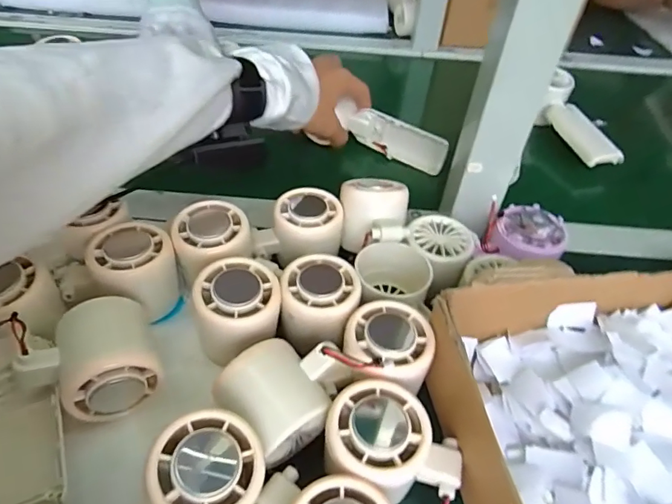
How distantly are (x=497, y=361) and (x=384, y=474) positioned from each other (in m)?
0.131

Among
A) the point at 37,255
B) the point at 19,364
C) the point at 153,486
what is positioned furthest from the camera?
the point at 37,255

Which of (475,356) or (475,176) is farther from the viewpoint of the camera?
(475,176)

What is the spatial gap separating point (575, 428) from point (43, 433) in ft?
0.979

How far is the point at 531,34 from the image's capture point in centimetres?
30.7

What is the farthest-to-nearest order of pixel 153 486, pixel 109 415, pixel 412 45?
pixel 412 45, pixel 109 415, pixel 153 486

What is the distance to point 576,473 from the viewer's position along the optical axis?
0.862 feet

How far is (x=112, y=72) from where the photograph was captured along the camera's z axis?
0.894 ft

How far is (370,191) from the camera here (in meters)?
0.371

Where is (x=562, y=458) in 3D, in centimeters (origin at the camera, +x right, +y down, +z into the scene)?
(12.9, 11.8, 27.1)

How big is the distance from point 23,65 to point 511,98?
30.9 centimetres

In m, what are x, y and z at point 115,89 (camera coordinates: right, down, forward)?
(-0.132, -0.097, 0.276)

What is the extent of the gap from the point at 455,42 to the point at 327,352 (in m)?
0.647

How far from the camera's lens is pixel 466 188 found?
1.283ft

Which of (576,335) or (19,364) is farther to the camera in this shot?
(576,335)

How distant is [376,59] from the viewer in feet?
2.576

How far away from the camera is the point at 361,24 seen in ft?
2.565

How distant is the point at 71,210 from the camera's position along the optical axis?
0.898ft

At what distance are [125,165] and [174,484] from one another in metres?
0.188

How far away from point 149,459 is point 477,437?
17.9 centimetres

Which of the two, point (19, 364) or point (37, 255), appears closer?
point (19, 364)

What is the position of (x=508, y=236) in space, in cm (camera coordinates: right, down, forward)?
(13.8, -1.2, 38.0)

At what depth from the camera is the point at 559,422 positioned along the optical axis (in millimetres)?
283
